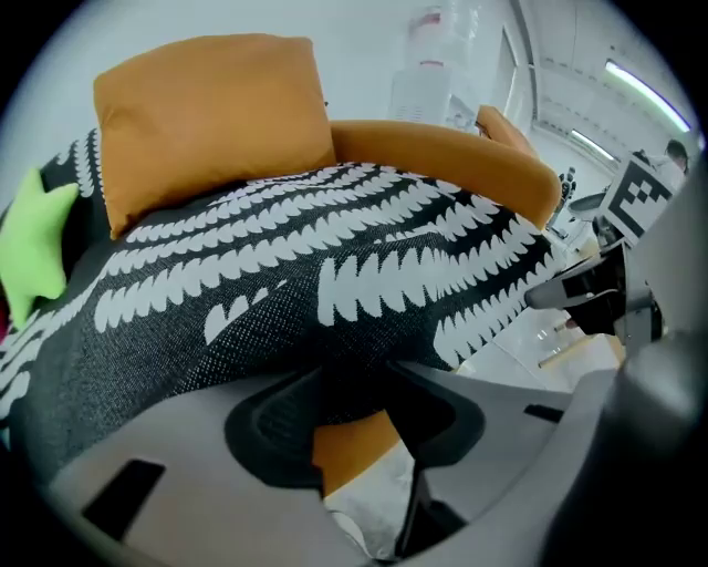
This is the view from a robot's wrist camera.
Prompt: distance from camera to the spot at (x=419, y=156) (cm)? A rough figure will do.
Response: 25 cm

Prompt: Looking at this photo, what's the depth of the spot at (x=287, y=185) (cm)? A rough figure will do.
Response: 24 cm

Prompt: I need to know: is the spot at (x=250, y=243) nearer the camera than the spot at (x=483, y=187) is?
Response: yes

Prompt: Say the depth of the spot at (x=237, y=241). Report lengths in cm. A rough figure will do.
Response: 15 cm

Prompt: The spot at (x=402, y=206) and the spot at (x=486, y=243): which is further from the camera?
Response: the spot at (x=402, y=206)

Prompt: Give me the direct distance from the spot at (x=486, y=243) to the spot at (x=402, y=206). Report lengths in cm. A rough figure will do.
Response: 12 cm

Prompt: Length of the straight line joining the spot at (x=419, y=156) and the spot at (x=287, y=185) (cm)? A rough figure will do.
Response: 24 cm

